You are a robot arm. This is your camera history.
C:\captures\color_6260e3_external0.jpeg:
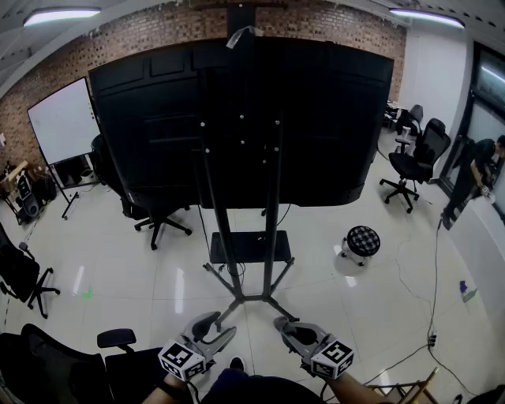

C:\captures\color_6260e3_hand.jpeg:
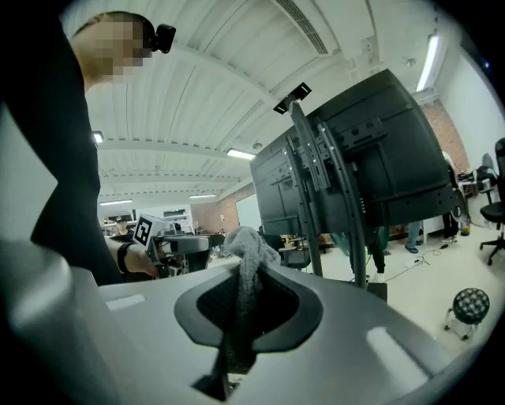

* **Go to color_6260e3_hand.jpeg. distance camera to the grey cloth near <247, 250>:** 9.7 cm.
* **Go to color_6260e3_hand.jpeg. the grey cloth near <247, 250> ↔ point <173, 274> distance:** 22.3 cm.
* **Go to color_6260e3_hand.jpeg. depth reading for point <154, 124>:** 141.6 cm.
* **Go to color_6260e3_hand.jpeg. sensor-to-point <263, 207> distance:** 99.8 cm.
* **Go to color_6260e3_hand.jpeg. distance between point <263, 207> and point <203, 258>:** 80.4 cm.
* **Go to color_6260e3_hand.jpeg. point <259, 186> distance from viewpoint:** 100.3 cm.
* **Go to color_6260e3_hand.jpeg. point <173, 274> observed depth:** 20.1 cm.
